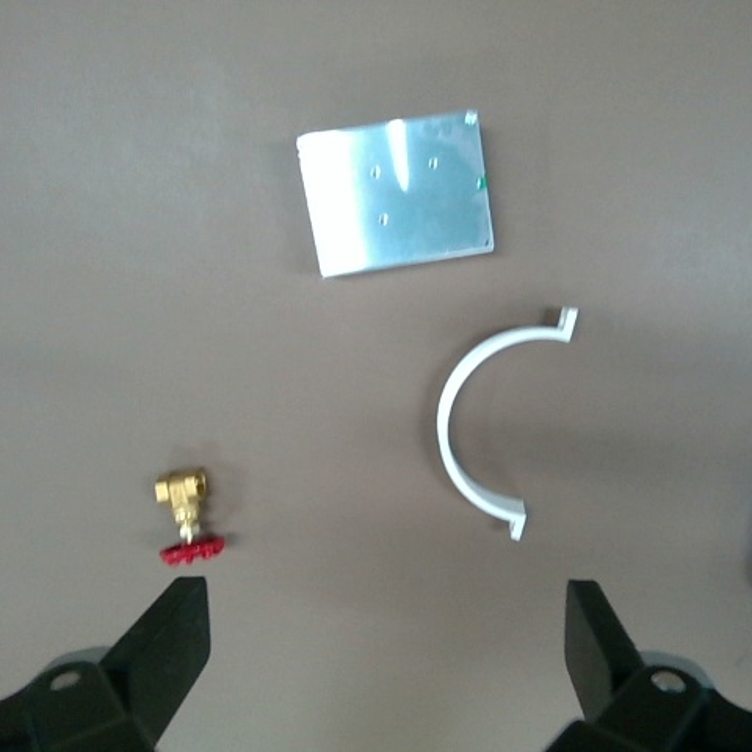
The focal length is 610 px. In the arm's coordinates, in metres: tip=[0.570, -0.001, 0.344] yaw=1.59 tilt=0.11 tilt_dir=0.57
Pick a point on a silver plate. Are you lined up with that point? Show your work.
Silver plate: at (397, 196)
Spot straight below the gripper: (388, 382)
Gap right in the picture ≈ 0.011 m
Gap up in the picture ≈ 0.145 m
Picture right, in the arm's axes = (cos(yaw), sin(yaw)) = (cos(1.59), sin(1.59)) = (-0.019, 1.000)
Picture up, in the arm's axes = (-sin(yaw), cos(yaw)) = (-1.000, -0.019)
Move = gap right × picture right + gap up × picture up = 0.011 × (-0.019, 1.000) + 0.145 × (-1.000, -0.019) = (-0.145, 0.008) m
Target = tip + move = (0.570, -0.001) + (-0.145, 0.008) = (0.425, 0.007) m
Length of the move = √((-0.145)² + 0.008²) = 0.145 m
Lined up (within 0.02 m)? 0.145 ≥ 0.02, so no
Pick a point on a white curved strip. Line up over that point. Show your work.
White curved strip: at (505, 508)
Spot straight below the gripper: (388, 382)
Gap right in the picture ≈ 0.096 m
Gap up in the picture ≈ -0.109 m
Picture right, in the arm's axes = (cos(yaw), sin(yaw)) = (cos(1.59), sin(1.59)) = (-0.019, 1.000)
Picture up, in the arm's axes = (-sin(yaw), cos(yaw)) = (-1.000, -0.019)
Move = gap right × picture right + gap up × picture up = 0.096 × (-0.019, 1.000) + (-0.109) × (-1.000, -0.019) = (0.107, 0.098) m
Target = tip + move = (0.570, -0.001) + (0.107, 0.098) = (0.677, 0.097) m
Length of the move = √(0.107² + 0.098²) = 0.145 m
Already lined up (within 0.02 m)? 0.145 ≥ 0.02, so no
